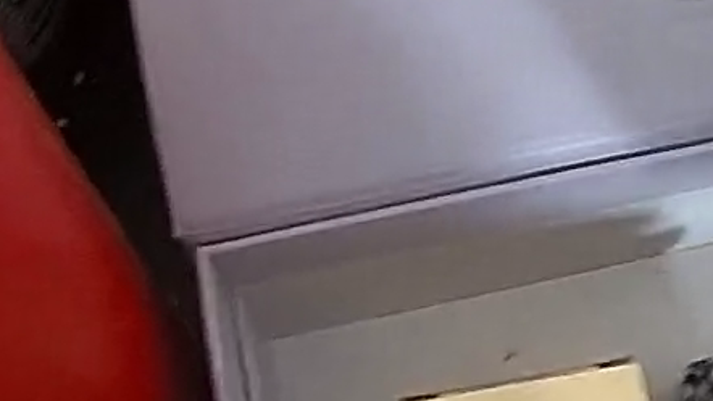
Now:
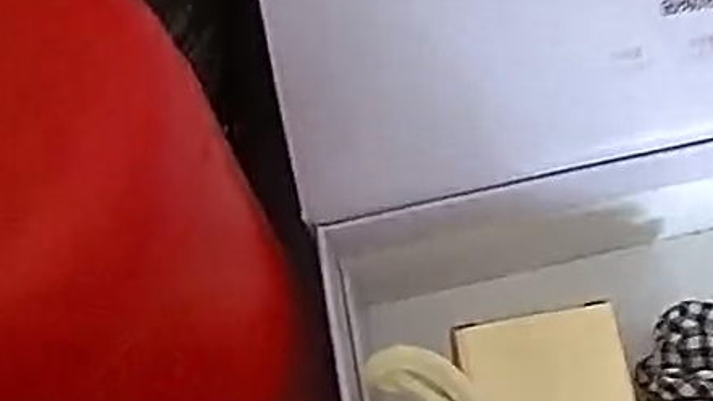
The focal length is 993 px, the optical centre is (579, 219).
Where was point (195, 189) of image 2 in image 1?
out of view
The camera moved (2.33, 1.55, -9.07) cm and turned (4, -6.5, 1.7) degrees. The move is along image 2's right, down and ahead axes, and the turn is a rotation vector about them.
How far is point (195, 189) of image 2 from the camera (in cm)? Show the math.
Match in image 1: out of view, so can't triangulate
Estimated depth ~ 18.1 cm
